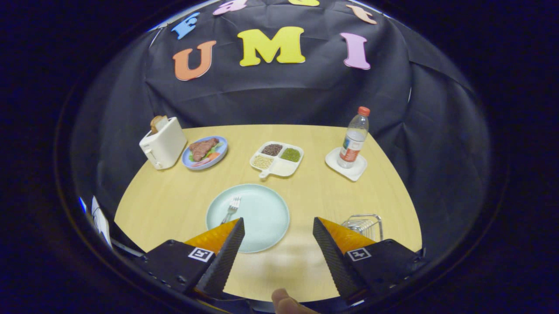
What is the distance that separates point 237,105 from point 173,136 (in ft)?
1.449

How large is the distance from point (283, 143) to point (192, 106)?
27.15 inches

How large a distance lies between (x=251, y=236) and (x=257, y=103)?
74.9cm

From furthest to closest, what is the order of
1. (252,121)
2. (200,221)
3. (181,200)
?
1. (252,121)
2. (181,200)
3. (200,221)

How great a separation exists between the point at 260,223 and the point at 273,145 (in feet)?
1.113

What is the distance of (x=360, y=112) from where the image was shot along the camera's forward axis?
319 mm

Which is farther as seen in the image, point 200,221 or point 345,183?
point 345,183

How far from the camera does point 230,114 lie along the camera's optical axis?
0.781 meters

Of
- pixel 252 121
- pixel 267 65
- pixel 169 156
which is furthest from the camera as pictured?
pixel 252 121

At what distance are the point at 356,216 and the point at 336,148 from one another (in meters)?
0.308

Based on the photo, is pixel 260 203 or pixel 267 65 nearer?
pixel 260 203

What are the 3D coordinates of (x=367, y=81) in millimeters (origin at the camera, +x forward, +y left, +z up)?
(595, -507, 544)

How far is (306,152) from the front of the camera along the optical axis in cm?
52.2

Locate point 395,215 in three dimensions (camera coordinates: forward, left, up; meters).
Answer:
(0.279, -0.325, -0.183)

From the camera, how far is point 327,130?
0.662 m

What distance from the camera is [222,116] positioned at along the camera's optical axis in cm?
78.5

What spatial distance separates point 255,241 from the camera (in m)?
0.260

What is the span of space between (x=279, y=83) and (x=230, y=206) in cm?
71.7

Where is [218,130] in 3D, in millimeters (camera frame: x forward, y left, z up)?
(687, 353, 185)

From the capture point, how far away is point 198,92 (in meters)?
0.644

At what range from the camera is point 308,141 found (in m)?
0.582

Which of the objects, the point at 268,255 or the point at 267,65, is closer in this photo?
the point at 268,255

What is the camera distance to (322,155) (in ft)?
1.664
